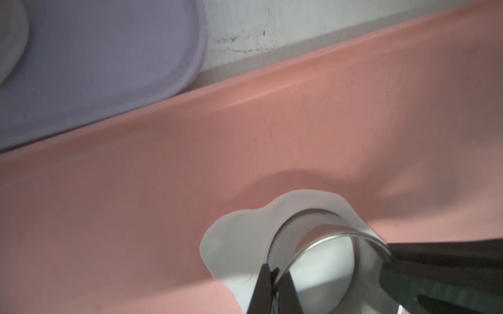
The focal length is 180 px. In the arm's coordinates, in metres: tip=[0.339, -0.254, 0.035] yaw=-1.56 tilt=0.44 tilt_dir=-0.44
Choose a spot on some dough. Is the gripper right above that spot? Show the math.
Dough: at (231, 236)
Spot straight below the gripper: (257, 248)
Gap right in the image ≈ -0.015 m
Gap up in the image ≈ 0.005 m
Image right, in the arm's axes = (cos(yaw), sin(yaw)) = (cos(-1.56), sin(-1.56)) = (0.011, -1.000)
Image up, in the arm's axes = (-sin(yaw), cos(yaw)) = (1.000, 0.011)
Move = gap right × image right + gap up × image up = -0.015 × (0.011, -1.000) + 0.005 × (1.000, 0.011) = (0.005, 0.015) m
Target = tip + move = (0.339, -0.254) + (0.005, 0.015) = (0.344, -0.239) m
Distance to move = √(0.005² + 0.015²) = 0.016 m
Lined up (within 0.02 m)? 0.016 < 0.02, so yes
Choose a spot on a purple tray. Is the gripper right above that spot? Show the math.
Purple tray: at (108, 54)
Spot straight below the gripper: (257, 248)
Gap right in the image ≈ -0.077 m
Gap up in the image ≈ 0.105 m
Image right, in the arm's axes = (cos(yaw), sin(yaw)) = (cos(-1.56), sin(-1.56)) = (0.011, -1.000)
Image up, in the arm's axes = (-sin(yaw), cos(yaw)) = (1.000, 0.011)
Move = gap right × image right + gap up × image up = -0.077 × (0.011, -1.000) + 0.105 × (1.000, 0.011) = (0.104, 0.078) m
Target = tip + move = (0.339, -0.254) + (0.104, 0.078) = (0.443, -0.176) m
Distance to move = √(0.104² + 0.078²) = 0.130 m
Lined up (within 0.02 m)? 0.130 ≥ 0.02, so no
